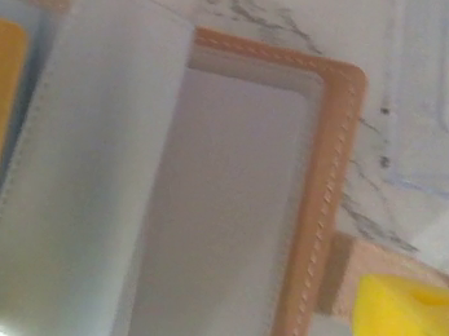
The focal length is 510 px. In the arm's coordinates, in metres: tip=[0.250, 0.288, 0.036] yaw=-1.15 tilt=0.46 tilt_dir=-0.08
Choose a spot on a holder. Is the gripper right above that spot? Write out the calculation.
Holder: pixel (318, 216)
Spot straight below the gripper: (140, 254)
Gap right in the image ≈ 0.045 m
Gap up in the image ≈ 0.007 m
Image right, in the arm's axes = (cos(yaw), sin(yaw)) = (cos(-1.15), sin(-1.15)) = (0.408, -0.913)
Image up, in the arm's axes = (-sin(yaw), cos(yaw)) = (0.913, 0.408)
Move = gap right × image right + gap up × image up = 0.045 × (0.408, -0.913) + 0.007 × (0.913, 0.408) = (0.025, -0.038) m
Goal = tip + move = (0.250, 0.288) + (0.025, -0.038) = (0.275, 0.250) m
Length of the move = √(0.025² + (-0.038)²) = 0.045 m
Lined up (within 0.02 m)? 0.045 ≥ 0.02, so no
